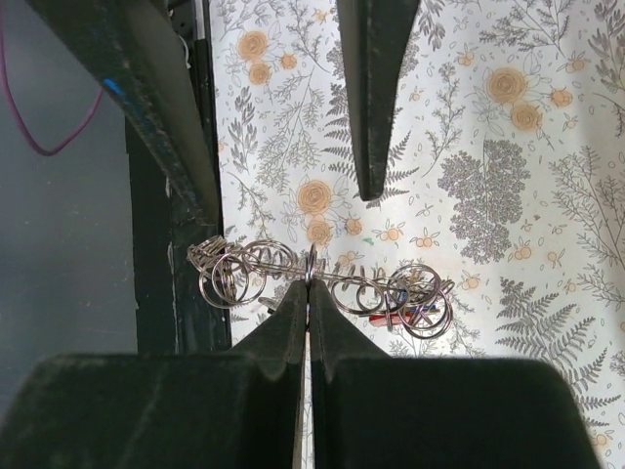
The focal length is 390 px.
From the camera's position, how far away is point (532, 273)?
14.93 inches

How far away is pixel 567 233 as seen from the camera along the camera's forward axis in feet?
1.234

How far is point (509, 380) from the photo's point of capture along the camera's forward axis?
0.107ft

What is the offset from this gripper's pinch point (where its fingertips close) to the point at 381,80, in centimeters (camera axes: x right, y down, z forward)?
(1.8, -5.8, -5.5)

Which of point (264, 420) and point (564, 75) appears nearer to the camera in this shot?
point (264, 420)

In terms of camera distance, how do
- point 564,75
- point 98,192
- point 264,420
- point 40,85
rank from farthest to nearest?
1. point 40,85
2. point 98,192
3. point 564,75
4. point 264,420

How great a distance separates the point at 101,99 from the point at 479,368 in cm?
62.1

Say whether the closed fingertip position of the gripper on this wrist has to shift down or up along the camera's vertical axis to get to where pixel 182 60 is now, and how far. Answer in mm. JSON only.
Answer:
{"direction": "up", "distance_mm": 73}

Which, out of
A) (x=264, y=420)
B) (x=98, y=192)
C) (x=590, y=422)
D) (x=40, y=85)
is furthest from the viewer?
(x=40, y=85)

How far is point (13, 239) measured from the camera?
53.7 cm

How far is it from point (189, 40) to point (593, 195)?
50.6cm

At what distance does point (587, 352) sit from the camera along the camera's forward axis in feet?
1.183

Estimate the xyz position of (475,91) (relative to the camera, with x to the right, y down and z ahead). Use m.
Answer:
(0.176, -0.160, 0.413)

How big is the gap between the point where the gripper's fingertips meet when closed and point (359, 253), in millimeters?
277

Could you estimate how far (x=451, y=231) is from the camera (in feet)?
1.317

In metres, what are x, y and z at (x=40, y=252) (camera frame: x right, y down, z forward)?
(-0.375, 0.019, 0.523)

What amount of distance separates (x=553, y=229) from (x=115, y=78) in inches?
16.13

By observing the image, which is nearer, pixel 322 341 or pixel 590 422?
pixel 322 341

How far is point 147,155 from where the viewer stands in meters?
0.499

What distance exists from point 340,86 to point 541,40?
218 mm

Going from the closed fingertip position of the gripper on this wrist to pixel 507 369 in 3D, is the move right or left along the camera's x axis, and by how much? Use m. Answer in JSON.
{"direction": "right", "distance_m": 0.018}

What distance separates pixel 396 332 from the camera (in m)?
0.402

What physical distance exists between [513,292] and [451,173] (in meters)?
0.137

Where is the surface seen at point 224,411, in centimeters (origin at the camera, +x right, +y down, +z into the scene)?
(-0.7, 1.4, 3.1)

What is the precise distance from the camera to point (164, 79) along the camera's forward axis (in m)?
0.095

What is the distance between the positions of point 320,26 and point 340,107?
0.110 metres

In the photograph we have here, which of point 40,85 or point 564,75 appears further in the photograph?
point 40,85
